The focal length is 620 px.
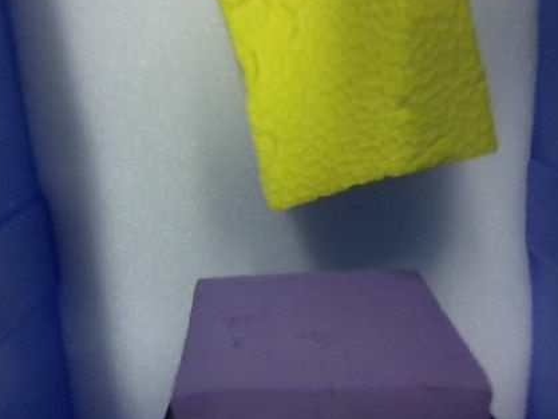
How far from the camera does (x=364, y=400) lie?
0.125m

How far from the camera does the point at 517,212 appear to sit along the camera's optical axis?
23.8cm

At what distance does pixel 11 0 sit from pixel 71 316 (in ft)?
0.402

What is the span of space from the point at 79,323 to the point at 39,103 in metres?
0.088

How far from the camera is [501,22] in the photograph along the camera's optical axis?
21.8cm

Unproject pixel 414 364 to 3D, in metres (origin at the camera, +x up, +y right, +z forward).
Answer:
(-0.032, 0.028, 0.130)

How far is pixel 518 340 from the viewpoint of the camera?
0.250m

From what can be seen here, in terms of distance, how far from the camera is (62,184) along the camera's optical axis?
23.5 cm

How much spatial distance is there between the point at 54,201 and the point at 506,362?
18.9cm

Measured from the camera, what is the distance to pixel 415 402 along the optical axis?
0.408 feet

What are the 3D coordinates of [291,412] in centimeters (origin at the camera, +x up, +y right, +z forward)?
(-4.0, 0.2, 12.5)

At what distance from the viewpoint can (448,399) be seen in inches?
4.83

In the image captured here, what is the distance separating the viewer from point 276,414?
0.125 meters

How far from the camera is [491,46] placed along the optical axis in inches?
8.69

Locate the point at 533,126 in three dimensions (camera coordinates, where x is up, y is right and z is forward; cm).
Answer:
(3.1, 9.4, 22.8)
